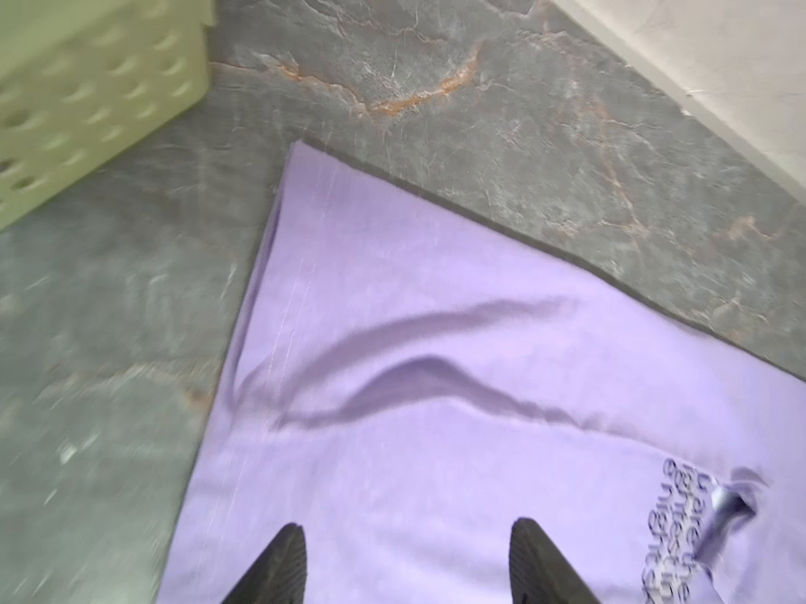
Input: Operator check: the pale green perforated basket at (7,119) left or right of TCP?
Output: left
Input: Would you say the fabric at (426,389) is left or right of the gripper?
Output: right
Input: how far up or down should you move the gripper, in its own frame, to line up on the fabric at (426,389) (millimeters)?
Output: down 36
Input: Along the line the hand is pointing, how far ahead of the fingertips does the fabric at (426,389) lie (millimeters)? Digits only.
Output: 116
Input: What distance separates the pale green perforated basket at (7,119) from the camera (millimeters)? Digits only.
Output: 102
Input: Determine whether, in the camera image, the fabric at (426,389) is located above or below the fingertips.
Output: above
